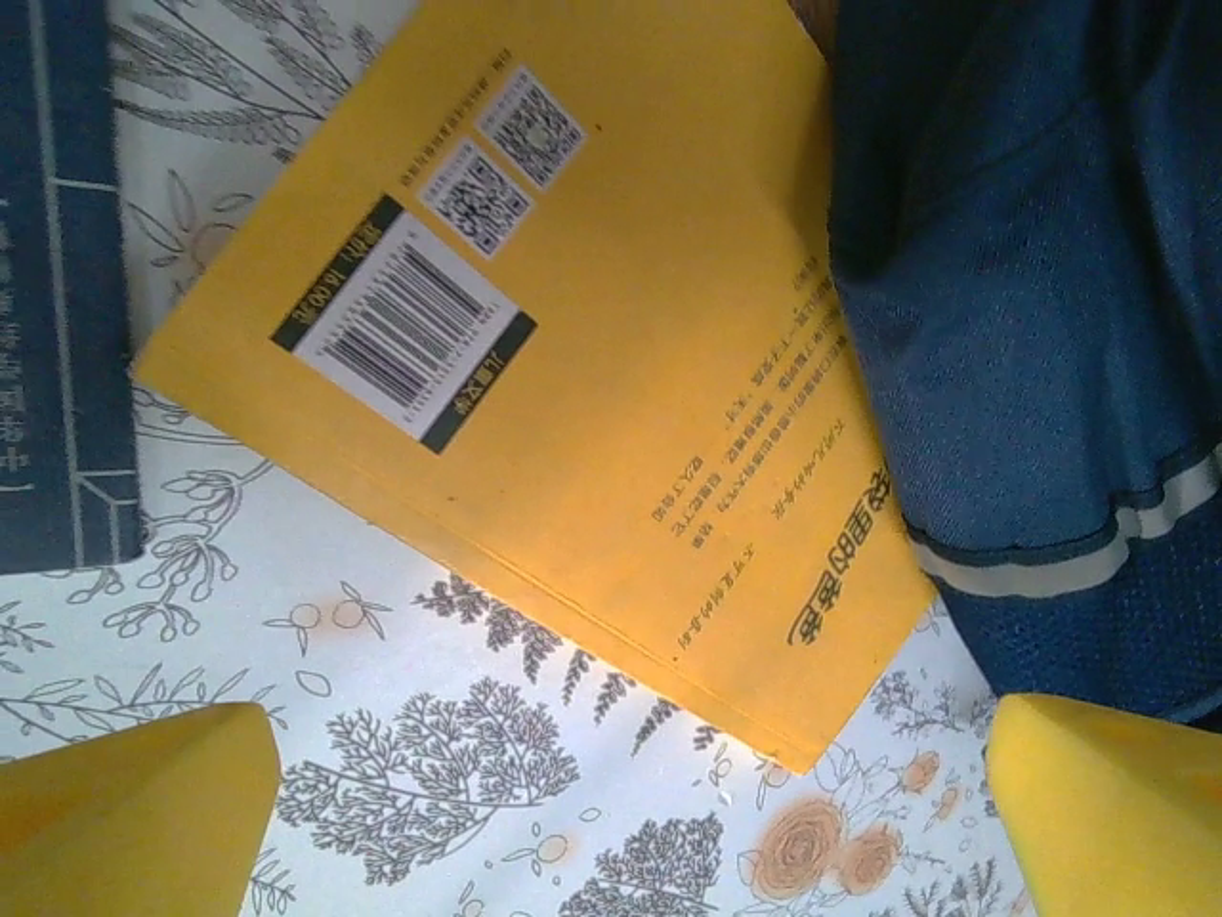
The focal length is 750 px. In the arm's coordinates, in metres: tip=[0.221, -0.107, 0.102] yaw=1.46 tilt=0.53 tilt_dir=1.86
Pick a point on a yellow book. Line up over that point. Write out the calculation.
Yellow book: at (524, 314)
Spot straight below the gripper: (460, 544)
Offset right in the image ≈ 0.016 m
Offset up in the image ≈ 0.048 m
Image right, in the arm's axes = (cos(yaw), sin(yaw)) = (cos(1.46), sin(1.46)) = (0.111, 0.994)
Image up, in the arm's axes = (-sin(yaw), cos(yaw)) = (-0.994, 0.111)
Move = offset right * image right + offset up * image up = 0.016 * (0.111, 0.994) + 0.048 * (-0.994, 0.111) = (-0.046, 0.021) m
Goal = tip + move = (0.221, -0.107) + (-0.046, 0.021) = (0.175, -0.086) m
Distance to move = sqrt((-0.046)^2 + 0.021^2) = 0.051 m
Lined up before the move (within 0.02 m)? 0.051 >= 0.02, so no
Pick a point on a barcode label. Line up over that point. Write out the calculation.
Barcode label: at (417, 333)
Spot straight below the gripper: (460, 544)
Offset right in the image ≈ -0.006 m
Offset up in the image ≈ 0.046 m
Image right, in the arm's axes = (cos(yaw), sin(yaw)) = (cos(1.46), sin(1.46)) = (0.111, 0.994)
Image up, in the arm's axes = (-sin(yaw), cos(yaw)) = (-0.994, 0.111)
Move = offset right * image right + offset up * image up = -0.006 * (0.111, 0.994) + 0.046 * (-0.994, 0.111) = (-0.046, -0.001) m
Goal = tip + move = (0.221, -0.107) + (-0.046, -0.001) = (0.175, -0.108) m
Distance to move = sqrt((-0.046)^2 + (-0.001)^2) = 0.046 m
Lined up before the move (within 0.02 m)? 0.046 >= 0.02, so no
